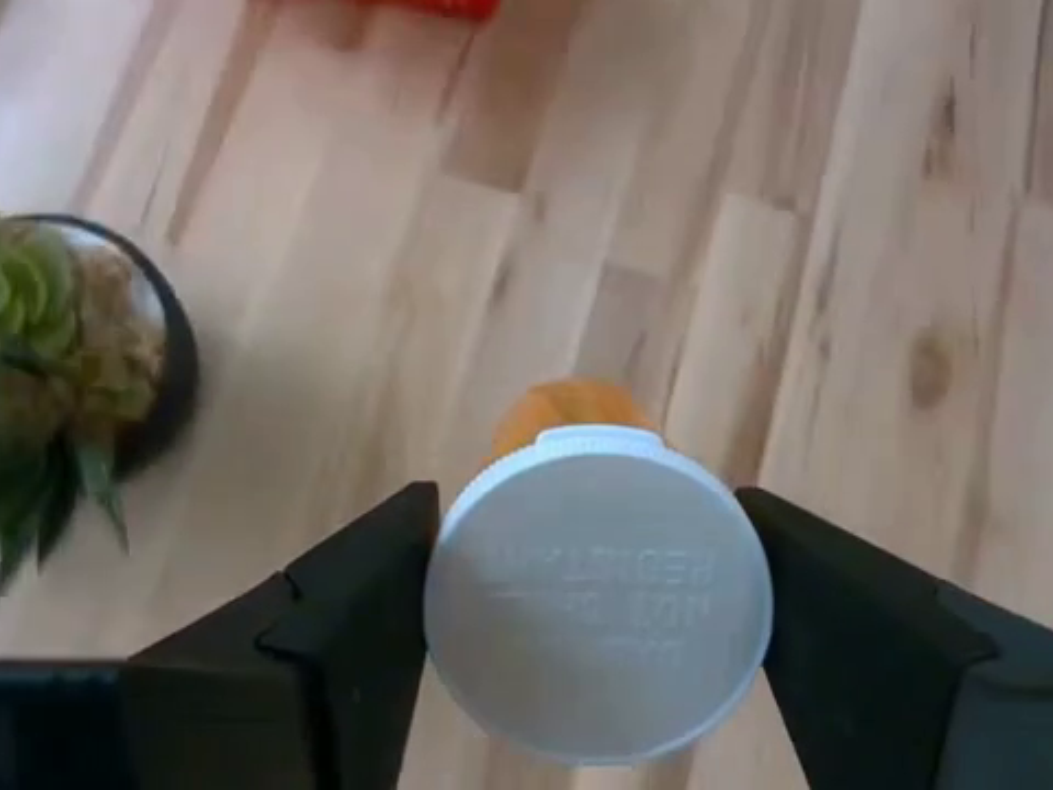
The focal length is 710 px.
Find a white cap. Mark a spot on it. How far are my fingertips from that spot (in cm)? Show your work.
Where the fingertips would meet: at (597, 525), depth ≈ 11.0 cm
White cap: at (602, 606), depth ≈ 8.8 cm
Forward = object depth − fingertip depth = 8.8 − 11.0 = -2.2 cm
Right of the fingertips ≈ -0.1 cm
Down from the fingertips ≈ 0.6 cm
Total distance = √(forward² + right² + down²) = √((-2.2)² + (-0.1)² + 0.6²) = 2.3 cm
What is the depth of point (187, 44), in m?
0.32
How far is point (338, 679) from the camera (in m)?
0.06
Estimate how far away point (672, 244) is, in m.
0.32
